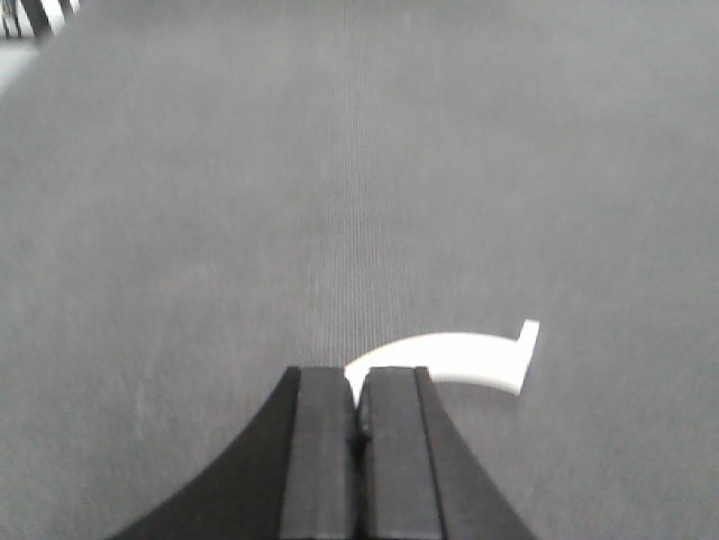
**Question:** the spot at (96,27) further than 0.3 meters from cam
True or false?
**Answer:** True.

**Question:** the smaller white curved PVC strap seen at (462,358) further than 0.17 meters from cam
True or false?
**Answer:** True.

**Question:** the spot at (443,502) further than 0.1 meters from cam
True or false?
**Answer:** False.

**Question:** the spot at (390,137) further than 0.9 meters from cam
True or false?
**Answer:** False.

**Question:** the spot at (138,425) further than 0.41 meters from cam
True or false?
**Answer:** False.

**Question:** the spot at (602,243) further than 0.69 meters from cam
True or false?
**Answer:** False.

